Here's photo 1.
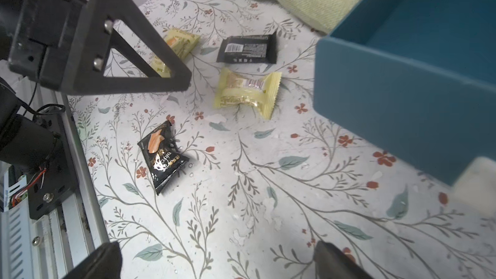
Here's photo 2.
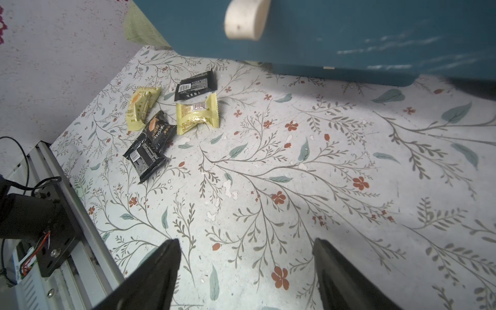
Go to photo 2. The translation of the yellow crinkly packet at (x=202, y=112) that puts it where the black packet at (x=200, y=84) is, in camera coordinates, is 0.7 inches to the left, 2.5 inches up and 2.3 inches forward.
